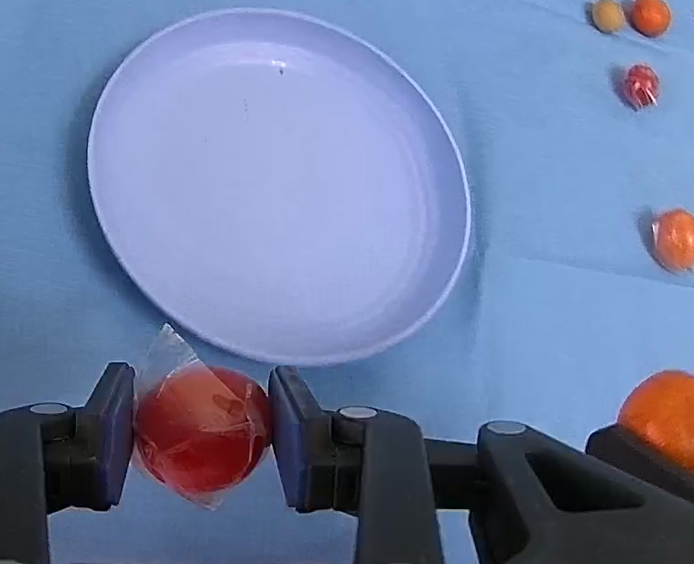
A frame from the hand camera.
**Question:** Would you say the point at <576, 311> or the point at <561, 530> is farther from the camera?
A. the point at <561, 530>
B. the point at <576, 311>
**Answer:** B

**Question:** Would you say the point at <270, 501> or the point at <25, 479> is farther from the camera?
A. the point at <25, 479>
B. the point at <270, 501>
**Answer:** B

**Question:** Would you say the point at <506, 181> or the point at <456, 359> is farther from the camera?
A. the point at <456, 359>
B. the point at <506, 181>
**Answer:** B

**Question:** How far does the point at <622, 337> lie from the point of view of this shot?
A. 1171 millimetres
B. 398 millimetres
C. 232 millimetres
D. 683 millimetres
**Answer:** B

